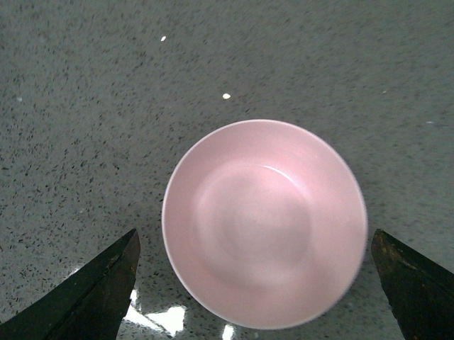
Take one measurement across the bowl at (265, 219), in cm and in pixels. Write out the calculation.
Actual size ≈ 12.1 cm
Edges: (162, 224), (367, 224)
Size in pixels = 367 − 162 = 205 px
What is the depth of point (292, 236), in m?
0.202
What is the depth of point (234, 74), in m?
0.234
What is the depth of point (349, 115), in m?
0.235
